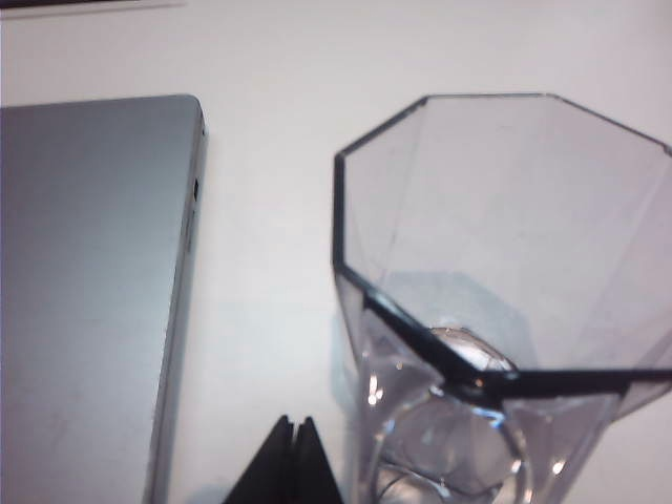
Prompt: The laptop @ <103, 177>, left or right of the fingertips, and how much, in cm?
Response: 10.4 centimeters left

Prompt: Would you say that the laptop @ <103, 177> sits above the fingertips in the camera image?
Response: yes

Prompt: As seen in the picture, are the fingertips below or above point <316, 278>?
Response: below

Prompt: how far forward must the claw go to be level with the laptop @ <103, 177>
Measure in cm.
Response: 14.2 centimeters

